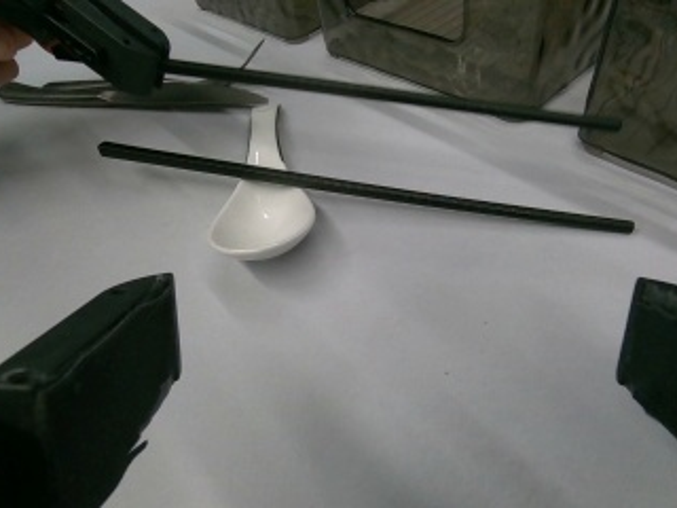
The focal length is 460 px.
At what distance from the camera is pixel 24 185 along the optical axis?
0.268m

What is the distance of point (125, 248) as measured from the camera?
0.213 m

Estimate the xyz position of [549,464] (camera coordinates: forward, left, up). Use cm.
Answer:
(12.1, -5.7, -5.7)

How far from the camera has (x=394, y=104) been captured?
0.247m

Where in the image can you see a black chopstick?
(379, 94)

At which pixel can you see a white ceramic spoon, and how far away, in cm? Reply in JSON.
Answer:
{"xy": [263, 216], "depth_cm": 19.8}

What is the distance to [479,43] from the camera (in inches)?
8.08

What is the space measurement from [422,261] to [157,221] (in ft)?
0.422

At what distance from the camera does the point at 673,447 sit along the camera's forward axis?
0.118m

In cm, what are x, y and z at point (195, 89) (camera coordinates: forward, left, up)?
(28.7, 8.8, 10.2)

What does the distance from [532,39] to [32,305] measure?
0.241 metres

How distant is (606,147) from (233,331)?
0.551ft

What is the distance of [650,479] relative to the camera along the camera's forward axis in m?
0.114

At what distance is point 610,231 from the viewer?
0.166 metres

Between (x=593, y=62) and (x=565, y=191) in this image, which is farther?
(x=593, y=62)

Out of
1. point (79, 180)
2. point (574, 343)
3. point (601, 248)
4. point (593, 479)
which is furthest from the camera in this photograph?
point (79, 180)

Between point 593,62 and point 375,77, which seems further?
point 375,77

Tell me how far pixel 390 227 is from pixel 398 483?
0.098m

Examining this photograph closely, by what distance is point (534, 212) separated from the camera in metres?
0.176
